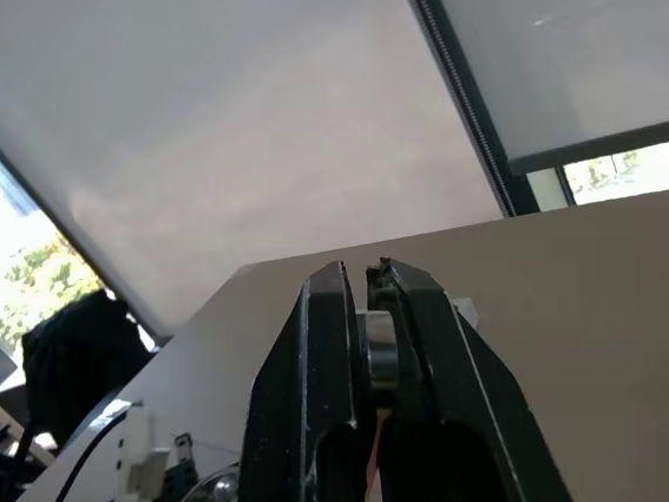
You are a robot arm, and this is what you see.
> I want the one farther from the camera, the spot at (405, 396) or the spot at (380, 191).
The spot at (380, 191)
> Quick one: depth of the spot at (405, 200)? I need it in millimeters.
904 mm
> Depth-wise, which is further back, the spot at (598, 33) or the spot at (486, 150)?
The spot at (486, 150)
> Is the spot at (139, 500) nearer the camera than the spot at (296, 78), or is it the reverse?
The spot at (139, 500)
